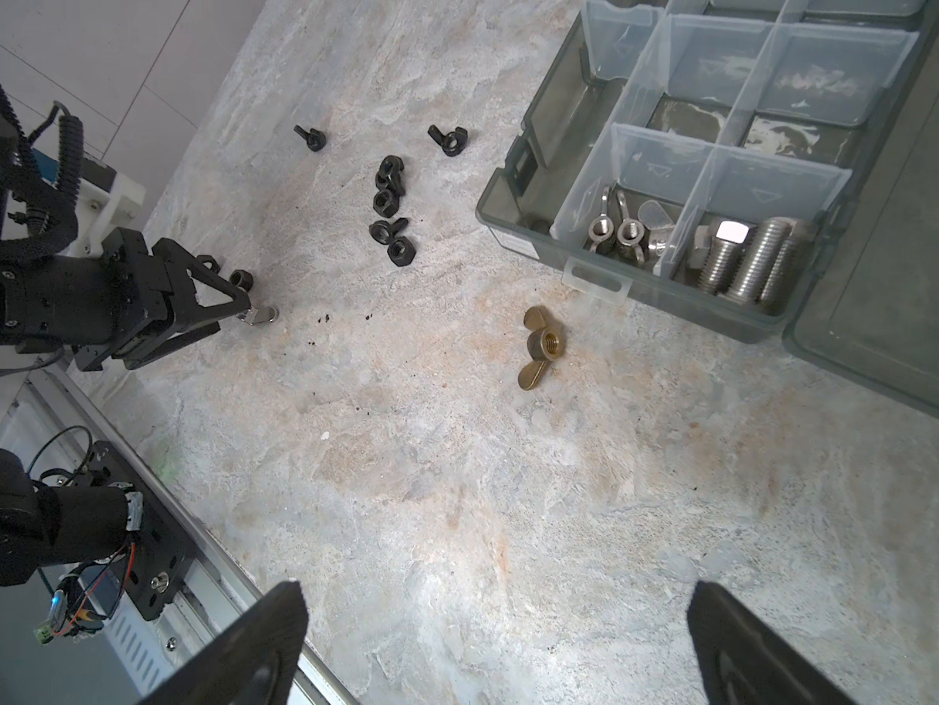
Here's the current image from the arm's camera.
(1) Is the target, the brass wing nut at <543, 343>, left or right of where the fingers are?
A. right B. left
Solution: A
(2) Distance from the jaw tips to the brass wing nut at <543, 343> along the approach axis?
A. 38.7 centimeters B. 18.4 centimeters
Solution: B
